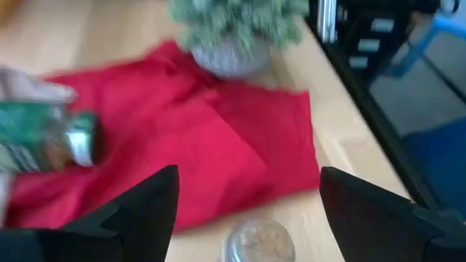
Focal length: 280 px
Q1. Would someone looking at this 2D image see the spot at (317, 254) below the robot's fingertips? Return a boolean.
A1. True.

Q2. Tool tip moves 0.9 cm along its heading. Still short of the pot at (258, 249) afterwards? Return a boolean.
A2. true

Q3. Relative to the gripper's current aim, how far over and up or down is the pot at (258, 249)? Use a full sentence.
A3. The in-plane displacement between the gripper axis and the pot at (258, 249) amounts to 1.1 cm to the right and 5.4 cm down.

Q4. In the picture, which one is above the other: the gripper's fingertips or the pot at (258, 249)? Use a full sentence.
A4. In the picture, the gripper's fingertips are above the pot at (258, 249).

